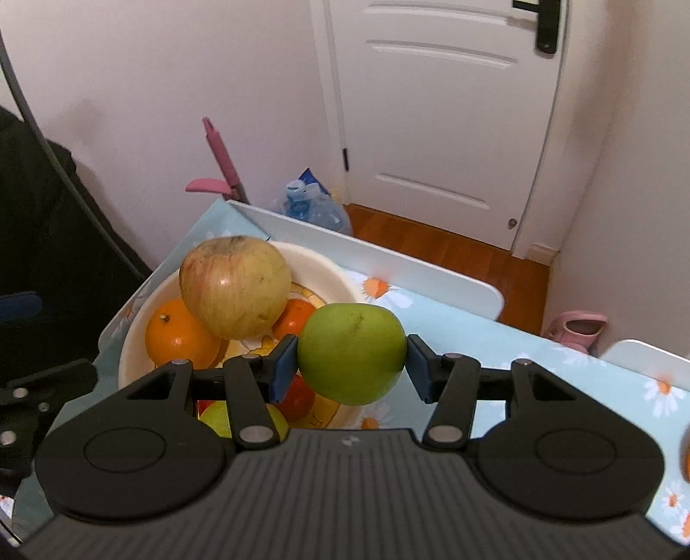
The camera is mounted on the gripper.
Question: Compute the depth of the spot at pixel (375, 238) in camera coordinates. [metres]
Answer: I'd estimate 1.387 metres.

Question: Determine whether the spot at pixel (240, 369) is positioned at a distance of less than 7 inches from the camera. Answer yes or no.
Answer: Yes

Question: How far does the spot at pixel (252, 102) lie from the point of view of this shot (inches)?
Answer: I'd say 33.0 inches.

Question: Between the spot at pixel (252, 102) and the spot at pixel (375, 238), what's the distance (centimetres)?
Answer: Estimated: 77.2 centimetres.

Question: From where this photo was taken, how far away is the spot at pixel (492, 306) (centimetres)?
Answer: 22.4 centimetres from the camera.

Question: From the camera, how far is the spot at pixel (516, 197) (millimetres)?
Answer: Around 1053 millimetres.

